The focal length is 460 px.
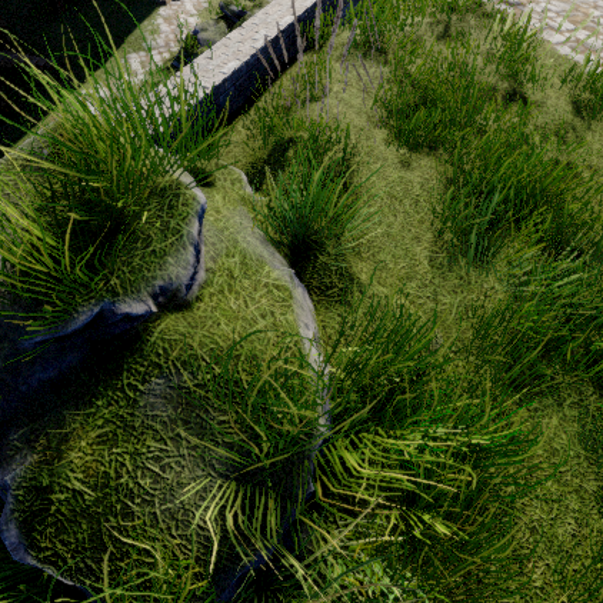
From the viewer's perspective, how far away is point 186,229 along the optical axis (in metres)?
2.57

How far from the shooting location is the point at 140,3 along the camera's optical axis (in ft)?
49.0

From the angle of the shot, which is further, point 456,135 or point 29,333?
point 456,135

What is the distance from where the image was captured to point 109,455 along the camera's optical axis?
2.18 m

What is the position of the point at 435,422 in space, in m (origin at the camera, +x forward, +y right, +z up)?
(3.02, 0.83, -0.76)

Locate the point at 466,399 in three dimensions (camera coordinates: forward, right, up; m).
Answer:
(2.88, 0.98, -0.59)

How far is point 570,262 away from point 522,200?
3.24ft

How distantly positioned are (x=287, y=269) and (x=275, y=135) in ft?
6.94

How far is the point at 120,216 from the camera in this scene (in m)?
2.55

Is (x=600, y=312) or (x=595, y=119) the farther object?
(x=595, y=119)

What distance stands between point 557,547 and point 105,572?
240 cm

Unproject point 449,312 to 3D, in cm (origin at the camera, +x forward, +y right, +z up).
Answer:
(354, 109, -7)

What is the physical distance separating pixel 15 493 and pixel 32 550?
0.86 feet

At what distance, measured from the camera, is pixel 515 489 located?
287 centimetres

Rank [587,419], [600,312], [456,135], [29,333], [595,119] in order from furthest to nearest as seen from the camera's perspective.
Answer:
[595,119] > [456,135] > [600,312] > [587,419] > [29,333]

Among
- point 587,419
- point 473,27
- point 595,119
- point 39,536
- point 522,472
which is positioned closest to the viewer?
point 39,536

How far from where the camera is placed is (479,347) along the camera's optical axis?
340cm

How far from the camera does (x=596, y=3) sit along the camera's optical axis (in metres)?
7.58

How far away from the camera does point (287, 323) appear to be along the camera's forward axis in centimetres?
276

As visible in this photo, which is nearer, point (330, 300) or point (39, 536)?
point (39, 536)

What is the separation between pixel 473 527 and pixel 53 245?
251 centimetres

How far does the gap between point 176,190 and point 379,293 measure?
5.51 ft

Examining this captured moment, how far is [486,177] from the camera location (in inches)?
172
